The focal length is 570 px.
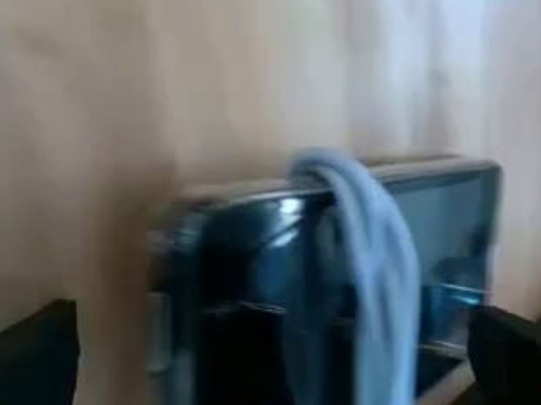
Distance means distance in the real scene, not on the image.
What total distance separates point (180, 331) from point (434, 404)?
0.535ft

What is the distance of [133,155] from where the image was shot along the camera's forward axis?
0.109 m

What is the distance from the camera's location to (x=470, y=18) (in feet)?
0.630

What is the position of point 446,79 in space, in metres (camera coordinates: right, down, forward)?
(0.056, -0.039, 0.188)

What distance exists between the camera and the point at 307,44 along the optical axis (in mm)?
138

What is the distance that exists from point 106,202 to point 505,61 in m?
0.168

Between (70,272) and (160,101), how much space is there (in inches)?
1.47

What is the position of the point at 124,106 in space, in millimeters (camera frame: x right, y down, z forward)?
(-28, -18, 105)

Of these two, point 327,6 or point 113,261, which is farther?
point 327,6

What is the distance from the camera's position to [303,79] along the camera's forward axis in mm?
140

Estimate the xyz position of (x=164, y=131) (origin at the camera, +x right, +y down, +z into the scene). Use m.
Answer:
(-0.021, -0.014, 0.113)

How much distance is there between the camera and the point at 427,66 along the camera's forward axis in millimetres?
179

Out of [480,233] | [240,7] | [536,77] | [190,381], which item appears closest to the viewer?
[190,381]

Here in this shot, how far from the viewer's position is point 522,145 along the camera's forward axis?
24.1 cm

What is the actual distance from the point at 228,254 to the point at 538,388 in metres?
0.053

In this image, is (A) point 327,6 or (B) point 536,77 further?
(B) point 536,77

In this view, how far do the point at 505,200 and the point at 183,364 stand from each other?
0.185 metres

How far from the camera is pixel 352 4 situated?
0.148m

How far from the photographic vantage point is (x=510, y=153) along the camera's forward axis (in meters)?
0.233

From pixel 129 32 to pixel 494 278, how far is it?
0.196 meters

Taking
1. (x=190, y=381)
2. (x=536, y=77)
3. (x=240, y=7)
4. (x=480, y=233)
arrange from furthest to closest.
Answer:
1. (x=536, y=77)
2. (x=480, y=233)
3. (x=240, y=7)
4. (x=190, y=381)

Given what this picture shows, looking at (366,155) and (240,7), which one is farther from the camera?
(366,155)

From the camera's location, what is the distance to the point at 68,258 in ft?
0.335
